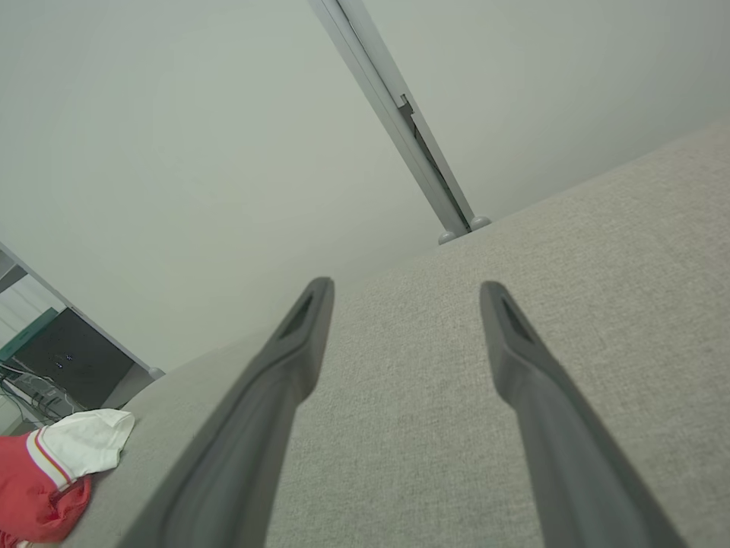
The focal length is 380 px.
additional distance the dark box near column 74, row 358 beyond the surface at column 635, row 262 (meters): 1.81
lens-to-surface at column 199, row 329 distance (meters): 1.03
larger camera distance the garment near column 39, row 473 or the surface at column 33, row 194: surface at column 33, row 194
